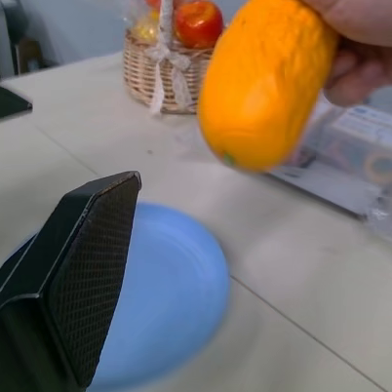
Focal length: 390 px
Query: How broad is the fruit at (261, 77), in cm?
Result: about 4.6 cm
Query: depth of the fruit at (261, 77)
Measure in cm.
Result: about 14.1 cm
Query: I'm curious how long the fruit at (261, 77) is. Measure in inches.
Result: about 2.8 in
